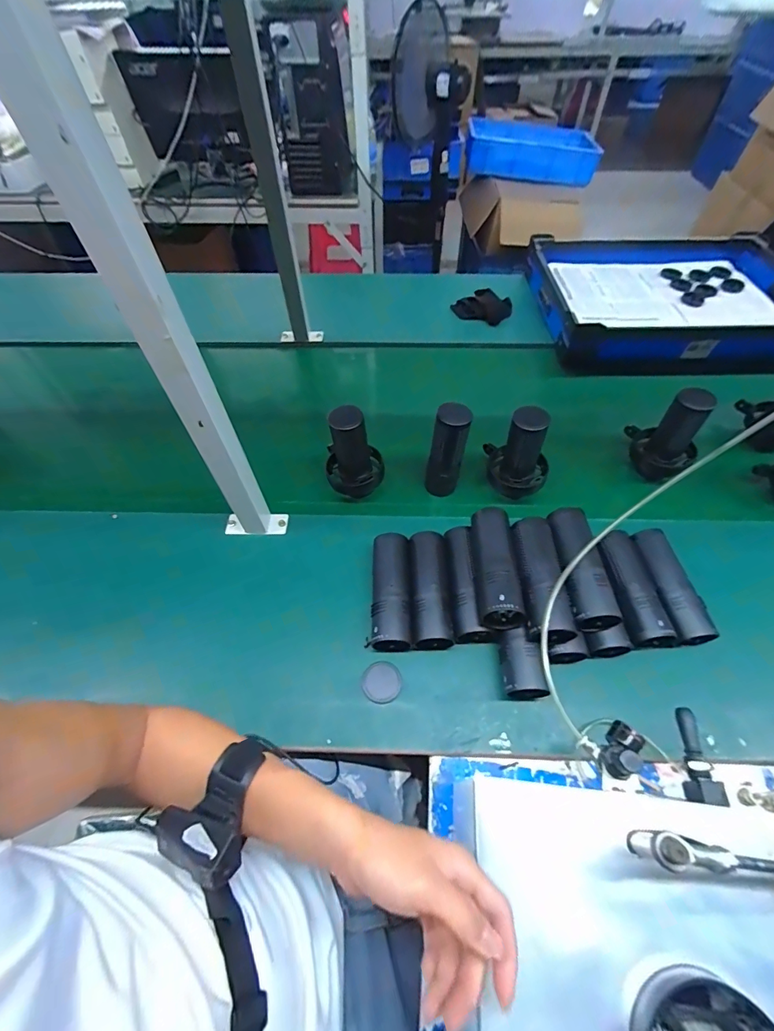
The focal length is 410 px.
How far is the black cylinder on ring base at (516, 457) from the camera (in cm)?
66.3
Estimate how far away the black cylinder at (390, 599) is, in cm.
59.4
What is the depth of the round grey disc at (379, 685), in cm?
54.3
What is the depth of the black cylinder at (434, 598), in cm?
59.8
